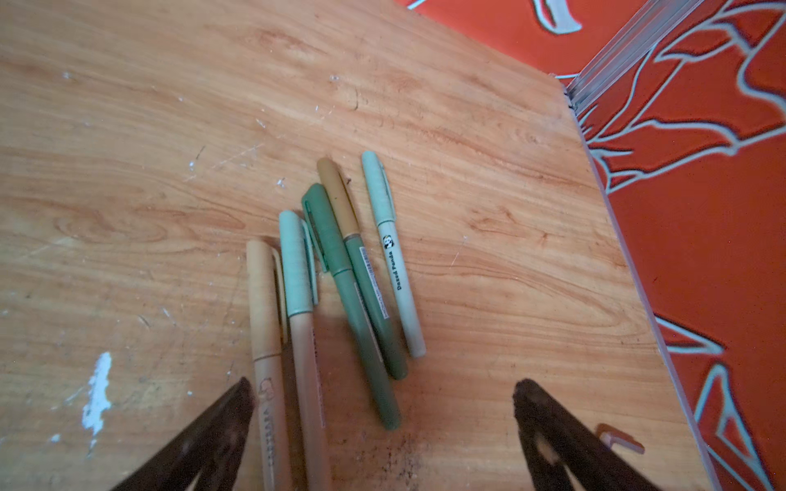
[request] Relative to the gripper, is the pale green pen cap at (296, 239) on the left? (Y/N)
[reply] Y
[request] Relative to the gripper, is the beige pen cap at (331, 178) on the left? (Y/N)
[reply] Y
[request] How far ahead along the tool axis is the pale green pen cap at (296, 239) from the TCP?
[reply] Looks like 8.2 centimetres.
